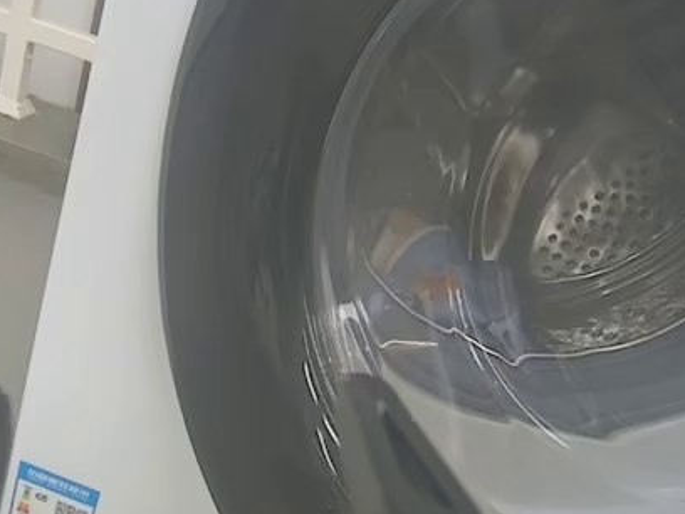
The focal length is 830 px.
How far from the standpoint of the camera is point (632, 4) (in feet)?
1.490

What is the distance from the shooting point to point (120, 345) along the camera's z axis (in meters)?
0.518

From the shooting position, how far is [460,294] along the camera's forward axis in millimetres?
534

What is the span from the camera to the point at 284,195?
1.514 ft

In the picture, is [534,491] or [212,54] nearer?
[212,54]

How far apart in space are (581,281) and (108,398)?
0.311m

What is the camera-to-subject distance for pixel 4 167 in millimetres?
1197

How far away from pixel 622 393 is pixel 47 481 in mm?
391

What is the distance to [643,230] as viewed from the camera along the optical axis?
51.4 cm

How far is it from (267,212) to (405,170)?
8.9 cm

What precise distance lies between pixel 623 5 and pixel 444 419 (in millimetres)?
259

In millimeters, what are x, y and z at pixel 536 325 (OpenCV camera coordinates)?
(119, 43, 540)

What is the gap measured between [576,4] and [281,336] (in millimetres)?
241

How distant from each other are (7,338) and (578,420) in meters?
0.612

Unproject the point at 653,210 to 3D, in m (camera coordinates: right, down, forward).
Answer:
(0.177, -0.026, 0.509)

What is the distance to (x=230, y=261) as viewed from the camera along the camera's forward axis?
465mm

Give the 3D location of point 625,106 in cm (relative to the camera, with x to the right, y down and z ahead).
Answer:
(15.4, -8.3, 48.5)

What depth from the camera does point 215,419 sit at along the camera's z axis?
1.579 feet

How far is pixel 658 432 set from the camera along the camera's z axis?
0.543 metres
